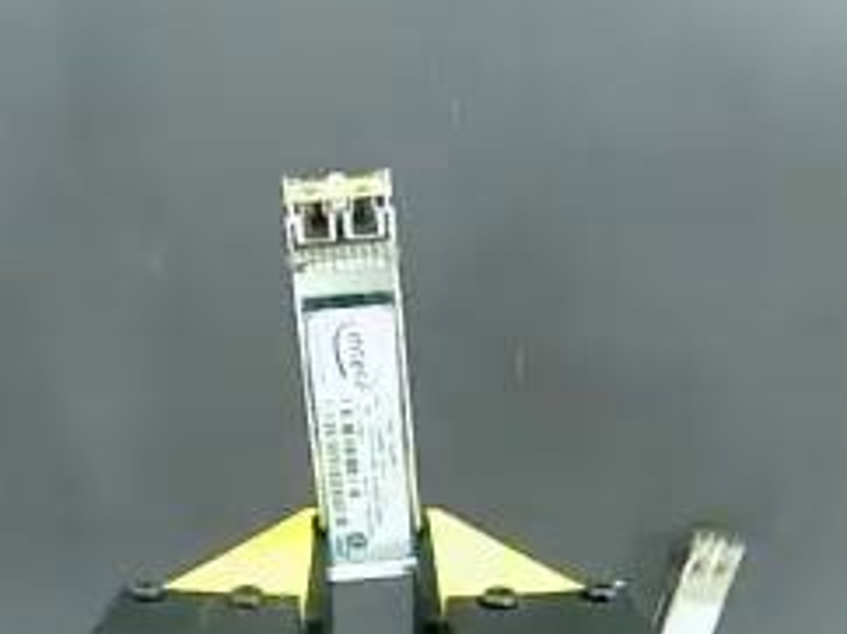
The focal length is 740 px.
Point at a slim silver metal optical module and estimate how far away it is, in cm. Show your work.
Location: (341, 215)
Edges: (307, 380), (405, 370)
Span in the image = √((405 - 307)² + (380 - 370)²) = 99 px
Physical span ≈ 1.4 cm
Distance from the camera = focal length · physical span / span in the image = 740 · 1.4 / 99 = 10.5 cm
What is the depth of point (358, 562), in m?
0.104
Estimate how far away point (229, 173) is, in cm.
17.8
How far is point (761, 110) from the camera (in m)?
0.182
